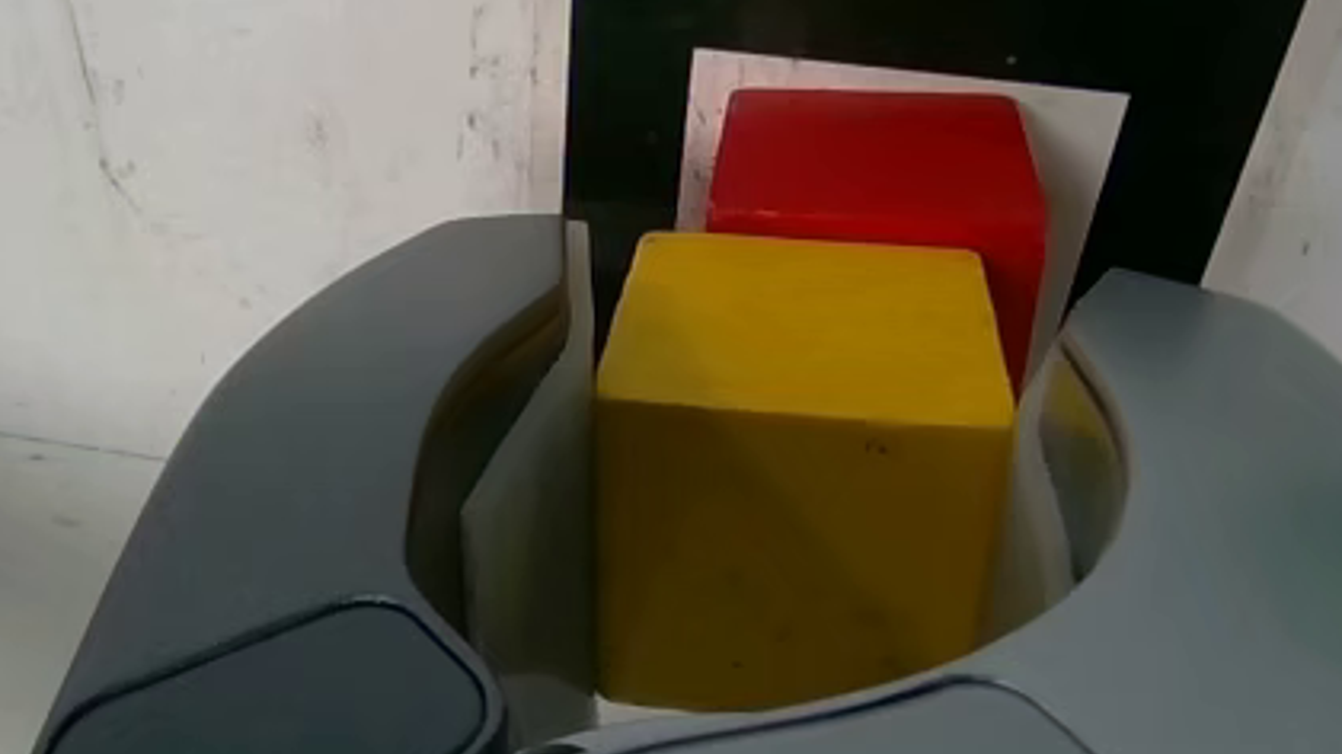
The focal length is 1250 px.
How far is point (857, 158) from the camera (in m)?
0.157
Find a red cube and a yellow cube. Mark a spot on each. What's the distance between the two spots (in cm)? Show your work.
Red cube: pixel (925, 170), depth ≈ 15.4 cm
Yellow cube: pixel (861, 474), depth ≈ 11.1 cm
Offset across the image ≈ 3.9 cm
Depth offset = 15.4 - 11.1 = 4.3 cm
Total distance = √(offset across the image² + depth offset²) = √(3.9² + 4.3²) = 5.8 cm
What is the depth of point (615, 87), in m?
0.183
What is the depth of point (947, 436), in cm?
10.7
